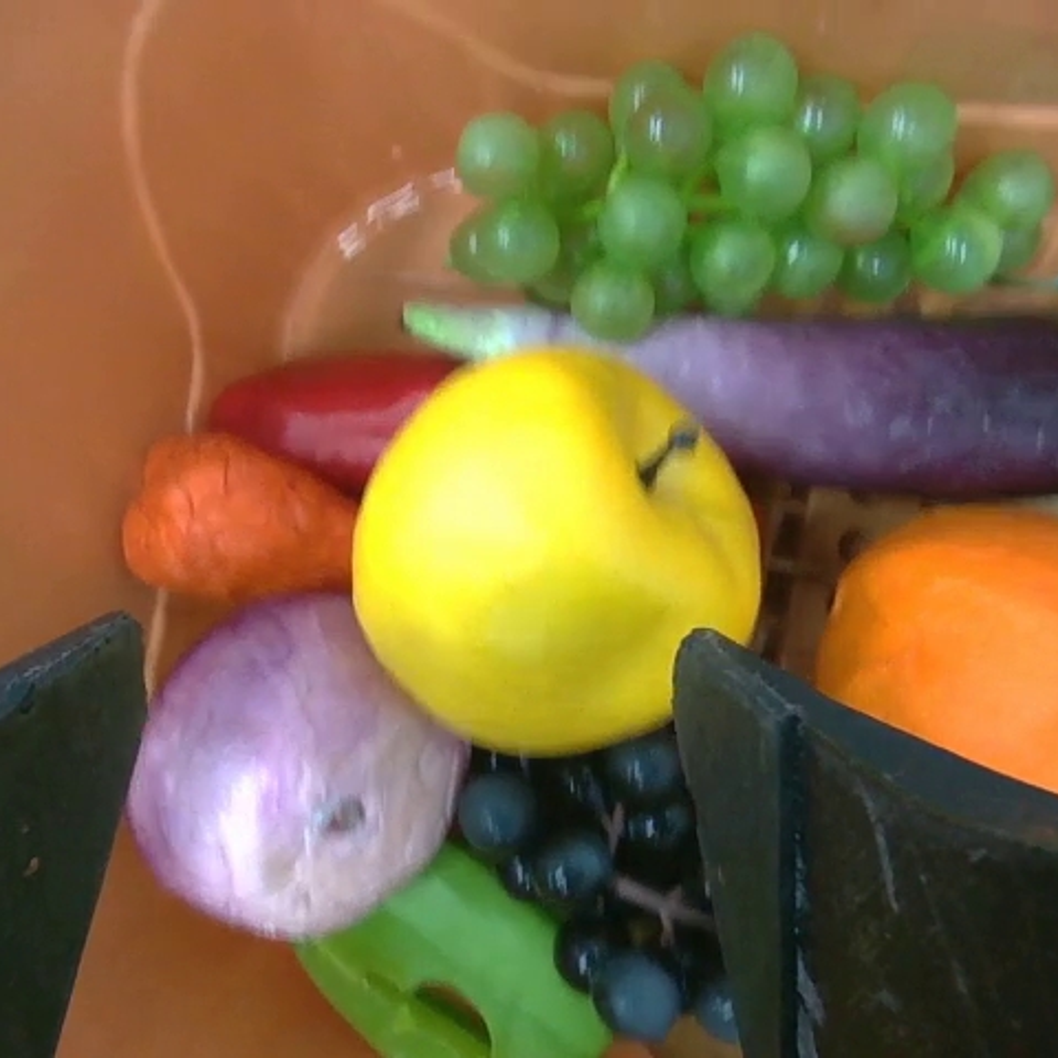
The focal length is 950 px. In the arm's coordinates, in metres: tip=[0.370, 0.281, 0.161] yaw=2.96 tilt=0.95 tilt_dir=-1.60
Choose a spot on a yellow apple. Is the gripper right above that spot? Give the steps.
Yellow apple: pixel (558, 541)
Going straight down, the gripper lands at: (431, 632)
Gap right in the image ≈ 0.023 m
Gap up in the image ≈ 0.015 m
Image right, in the arm's axes = (cos(yaw), sin(yaw)) = (cos(2.96), sin(2.96)) = (-0.984, 0.181)
Image up, in the arm's axes = (-sin(yaw), cos(yaw)) = (-0.181, -0.984)
Move = gap right × image right + gap up × image up = 0.023 × (-0.984, 0.181) + 0.015 × (-0.181, -0.984) = (-0.025, -0.011) m
New position = tip + move = (0.370, 0.281) + (-0.025, -0.011) = (0.345, 0.270) m
Distance to move = √((-0.025)² + (-0.011)²) = 0.027 m
Lined up (within 0.02 m)? 0.027 ≥ 0.02, so no
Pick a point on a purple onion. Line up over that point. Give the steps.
Purple onion: pixel (292, 761)
Going straight down, the gripper lands at: (431, 632)
Gap right in the image ≈ -0.032 m
Gap up in the image ≈ -0.026 m
Image right, in the arm's axes = (cos(yaw), sin(yaw)) = (cos(2.96), sin(2.96)) = (-0.984, 0.181)
Image up, in the arm's axes = (-sin(yaw), cos(yaw)) = (-0.181, -0.984)
Move = gap right × image right + gap up × image up = -0.032 × (-0.984, 0.181) + (-0.026) × (-0.181, -0.984) = (0.036, 0.020) m
New position = tip + move = (0.370, 0.281) + (0.036, 0.020) = (0.406, 0.301) m
Distance to move = √(0.036² + 0.020²) = 0.041 m
Lined up to begin with (within 0.02 m)? 0.041 ≥ 0.02, so no
